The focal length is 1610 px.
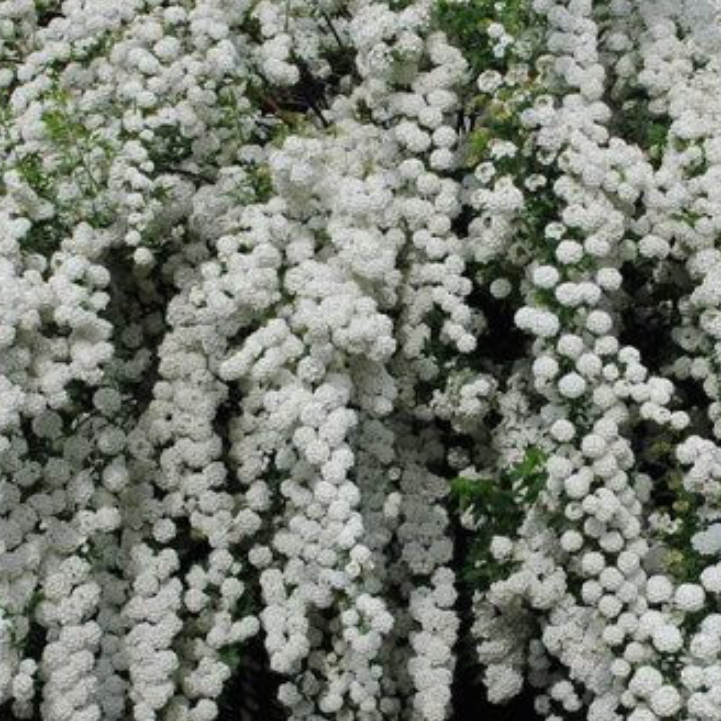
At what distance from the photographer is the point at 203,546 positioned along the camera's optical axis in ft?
12.1

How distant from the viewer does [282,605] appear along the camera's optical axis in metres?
3.28

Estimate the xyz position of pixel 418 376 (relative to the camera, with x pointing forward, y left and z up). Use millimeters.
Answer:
(3503, -127, -36)

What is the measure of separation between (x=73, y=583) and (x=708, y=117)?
66.7 inches

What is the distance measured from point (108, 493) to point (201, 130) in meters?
0.86

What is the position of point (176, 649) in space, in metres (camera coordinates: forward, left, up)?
(3.47, 0.39, -0.62)

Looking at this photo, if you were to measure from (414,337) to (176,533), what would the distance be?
669 mm

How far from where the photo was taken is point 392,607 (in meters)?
3.56

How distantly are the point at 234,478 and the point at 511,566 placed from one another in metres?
0.68

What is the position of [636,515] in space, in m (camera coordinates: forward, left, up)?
(3.16, -0.54, -0.30)

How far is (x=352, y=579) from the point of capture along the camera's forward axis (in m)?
3.15

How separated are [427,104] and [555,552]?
1.01m

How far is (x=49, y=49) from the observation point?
3.86 meters

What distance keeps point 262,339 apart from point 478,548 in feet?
2.13

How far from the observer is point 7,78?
406 cm

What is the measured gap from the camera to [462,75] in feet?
11.6

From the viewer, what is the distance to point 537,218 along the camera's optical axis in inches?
132

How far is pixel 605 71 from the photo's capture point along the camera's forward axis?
11.9 ft
